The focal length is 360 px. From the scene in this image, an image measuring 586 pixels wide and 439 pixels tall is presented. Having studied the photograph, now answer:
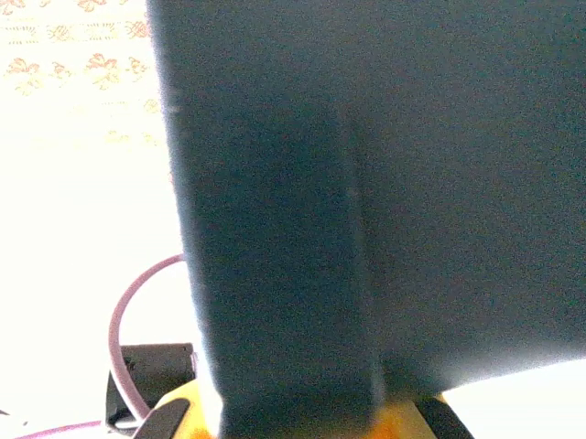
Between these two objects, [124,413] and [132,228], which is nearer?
[124,413]

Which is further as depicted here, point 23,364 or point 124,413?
point 23,364

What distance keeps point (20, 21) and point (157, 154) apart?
324mm

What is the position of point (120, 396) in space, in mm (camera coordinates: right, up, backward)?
(-116, -118, -235)

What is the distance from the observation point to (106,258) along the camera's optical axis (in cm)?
72.5

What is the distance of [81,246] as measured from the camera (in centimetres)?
71.4

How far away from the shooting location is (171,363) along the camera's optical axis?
0.846ft

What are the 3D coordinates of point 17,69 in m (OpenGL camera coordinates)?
(-0.511, 0.276, -0.650)

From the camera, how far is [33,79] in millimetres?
657

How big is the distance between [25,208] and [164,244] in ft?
0.882

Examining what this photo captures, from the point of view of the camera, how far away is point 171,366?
0.257m

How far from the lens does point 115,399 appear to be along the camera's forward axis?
234mm

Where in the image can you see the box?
(365, 182)

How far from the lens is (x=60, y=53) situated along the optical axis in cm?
65.8

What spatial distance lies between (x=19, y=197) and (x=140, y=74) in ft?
1.089

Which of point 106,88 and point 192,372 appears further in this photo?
point 106,88

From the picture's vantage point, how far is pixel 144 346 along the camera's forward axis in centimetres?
27.8

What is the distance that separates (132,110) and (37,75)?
0.173m
